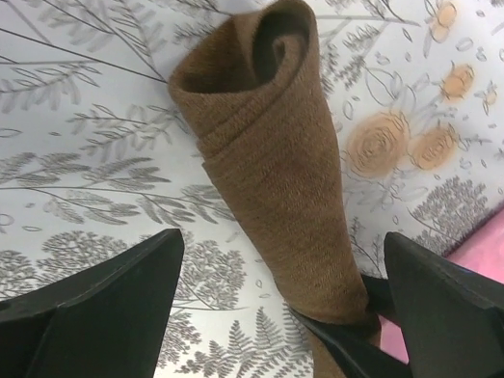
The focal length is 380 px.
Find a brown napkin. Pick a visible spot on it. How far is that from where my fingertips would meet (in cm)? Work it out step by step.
Where the fingertips would meet: pixel (281, 239), depth: about 14.9 cm
Brown napkin: pixel (223, 81), depth: about 15.5 cm
Ahead = object depth - fingertip depth = 15.5 - 14.9 = 0.6 cm
Right of the fingertips: about -2.4 cm
Down from the fingertips: about -6.4 cm
Straight-line distance = sqrt(ahead^2 + right^2 + down^2) = sqrt(0.6^2 + (-2.4)^2 + (-6.4)^2) = 6.9 cm
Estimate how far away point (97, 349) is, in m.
0.084
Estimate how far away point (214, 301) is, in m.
0.224
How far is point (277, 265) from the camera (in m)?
0.178
